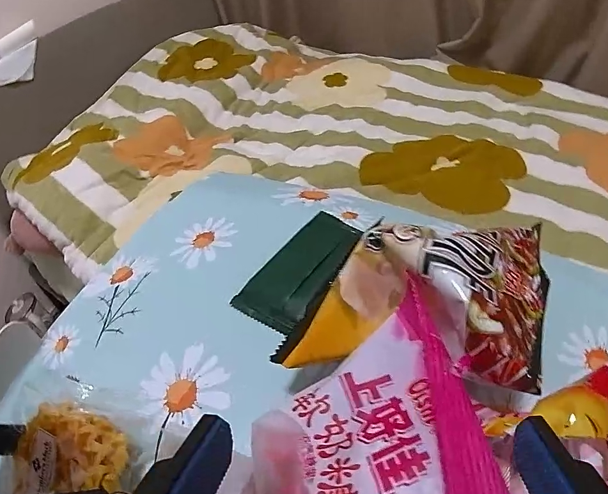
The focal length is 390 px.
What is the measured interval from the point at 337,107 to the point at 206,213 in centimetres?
65.6

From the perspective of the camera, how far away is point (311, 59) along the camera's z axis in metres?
1.245

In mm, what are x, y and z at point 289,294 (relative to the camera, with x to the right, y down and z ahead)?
(-8, 28, 229)

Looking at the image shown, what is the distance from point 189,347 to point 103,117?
0.967 metres

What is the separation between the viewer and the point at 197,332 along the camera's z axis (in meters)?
0.226

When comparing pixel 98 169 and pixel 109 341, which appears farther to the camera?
pixel 98 169

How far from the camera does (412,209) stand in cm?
54.6

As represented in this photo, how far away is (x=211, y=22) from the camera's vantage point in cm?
141.0

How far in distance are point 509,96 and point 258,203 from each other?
0.832 metres

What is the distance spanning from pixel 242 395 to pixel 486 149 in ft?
2.122

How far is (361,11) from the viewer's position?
4.125 ft

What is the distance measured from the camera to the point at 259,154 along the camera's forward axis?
741 millimetres

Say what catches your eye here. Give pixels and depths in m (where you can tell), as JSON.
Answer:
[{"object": "flowered quilt", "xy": [370, 135], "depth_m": 0.741}, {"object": "pink candy bag", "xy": [370, 455]}, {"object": "red chili snack bag", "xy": [504, 321]}]

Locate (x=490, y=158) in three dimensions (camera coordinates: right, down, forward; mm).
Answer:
(323, -169, 632)

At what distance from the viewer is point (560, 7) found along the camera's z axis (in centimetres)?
83.1

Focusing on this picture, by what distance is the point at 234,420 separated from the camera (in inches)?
7.21

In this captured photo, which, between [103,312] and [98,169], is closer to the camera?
[103,312]

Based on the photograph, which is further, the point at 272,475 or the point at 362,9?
the point at 362,9
